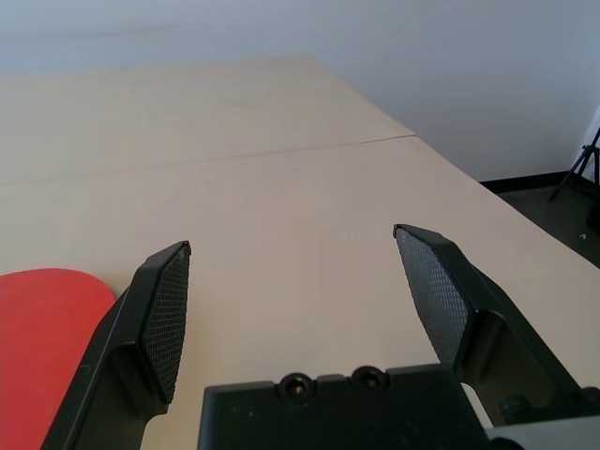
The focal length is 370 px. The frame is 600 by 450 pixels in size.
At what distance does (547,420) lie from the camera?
0.203 ft

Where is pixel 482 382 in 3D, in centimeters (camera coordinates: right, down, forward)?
(4.6, 3.9, 8.9)

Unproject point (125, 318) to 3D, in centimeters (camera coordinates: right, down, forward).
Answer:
(-3.9, 2.2, 8.4)

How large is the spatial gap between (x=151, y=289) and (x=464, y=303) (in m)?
0.076

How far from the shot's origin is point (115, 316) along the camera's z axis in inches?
3.35

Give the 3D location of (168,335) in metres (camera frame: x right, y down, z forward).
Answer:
(-0.033, 0.029, 0.097)

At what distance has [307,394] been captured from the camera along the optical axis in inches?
2.43

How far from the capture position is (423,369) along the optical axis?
0.214 ft

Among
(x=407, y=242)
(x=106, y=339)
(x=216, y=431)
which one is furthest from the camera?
(x=407, y=242)

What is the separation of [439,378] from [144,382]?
0.064 metres

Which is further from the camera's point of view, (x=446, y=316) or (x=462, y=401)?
(x=446, y=316)

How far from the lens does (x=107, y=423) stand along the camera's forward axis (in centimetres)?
7.2

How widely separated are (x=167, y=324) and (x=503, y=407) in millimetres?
79

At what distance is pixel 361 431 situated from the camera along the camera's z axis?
0.181 feet

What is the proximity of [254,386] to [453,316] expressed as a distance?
0.055 metres

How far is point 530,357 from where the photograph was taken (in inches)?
2.82

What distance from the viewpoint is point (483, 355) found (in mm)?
87

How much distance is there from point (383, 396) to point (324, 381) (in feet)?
0.033

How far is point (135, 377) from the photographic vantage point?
0.269 feet

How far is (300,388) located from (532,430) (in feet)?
0.122

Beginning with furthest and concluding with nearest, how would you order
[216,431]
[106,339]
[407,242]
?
[407,242] > [106,339] > [216,431]

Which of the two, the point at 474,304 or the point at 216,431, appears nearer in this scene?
the point at 216,431

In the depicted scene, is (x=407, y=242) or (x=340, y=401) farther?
(x=407, y=242)
